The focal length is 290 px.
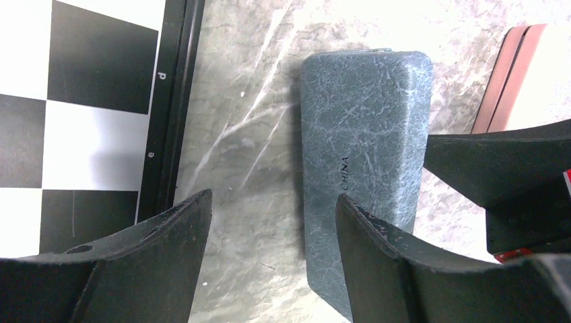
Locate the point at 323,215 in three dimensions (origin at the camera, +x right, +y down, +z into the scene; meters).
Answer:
(0.023, 0.031, 0.174)

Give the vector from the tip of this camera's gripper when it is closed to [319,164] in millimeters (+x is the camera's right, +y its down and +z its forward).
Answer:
(26, -17, 14)

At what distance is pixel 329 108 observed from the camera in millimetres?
146

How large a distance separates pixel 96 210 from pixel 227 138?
7.5 cm

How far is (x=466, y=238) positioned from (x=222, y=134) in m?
0.359

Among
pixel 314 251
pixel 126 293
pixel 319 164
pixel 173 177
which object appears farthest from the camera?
pixel 314 251

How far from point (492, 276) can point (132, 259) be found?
76mm

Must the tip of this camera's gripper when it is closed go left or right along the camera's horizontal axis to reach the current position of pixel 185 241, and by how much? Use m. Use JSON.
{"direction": "left", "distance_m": 0.032}

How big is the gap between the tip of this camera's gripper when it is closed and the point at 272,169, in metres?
0.046

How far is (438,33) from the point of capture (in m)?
0.235

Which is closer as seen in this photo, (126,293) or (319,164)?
(126,293)

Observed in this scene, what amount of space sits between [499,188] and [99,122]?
231mm

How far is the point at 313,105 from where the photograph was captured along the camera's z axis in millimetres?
154

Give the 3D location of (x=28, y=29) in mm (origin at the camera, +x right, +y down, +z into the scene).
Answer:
(-88, -46, 99)

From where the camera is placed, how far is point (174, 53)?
0.125 metres

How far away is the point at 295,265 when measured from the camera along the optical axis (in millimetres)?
230

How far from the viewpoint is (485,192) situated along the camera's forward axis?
0.196m

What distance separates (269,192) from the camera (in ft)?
0.646

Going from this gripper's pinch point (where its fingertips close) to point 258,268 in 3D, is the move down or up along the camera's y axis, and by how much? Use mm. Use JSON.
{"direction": "down", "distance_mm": 60}

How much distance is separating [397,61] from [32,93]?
0.452 feet

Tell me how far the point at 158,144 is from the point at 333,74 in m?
0.088

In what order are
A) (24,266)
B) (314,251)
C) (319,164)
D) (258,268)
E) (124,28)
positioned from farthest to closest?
(258,268) → (314,251) → (319,164) → (124,28) → (24,266)

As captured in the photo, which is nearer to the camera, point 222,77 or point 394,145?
point 394,145

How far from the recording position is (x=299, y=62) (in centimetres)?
18.0

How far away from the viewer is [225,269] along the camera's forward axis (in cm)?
19.7

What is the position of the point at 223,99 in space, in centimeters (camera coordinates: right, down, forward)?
(-3.4, -3.6, 16.3)

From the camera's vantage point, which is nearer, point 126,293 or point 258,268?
point 126,293
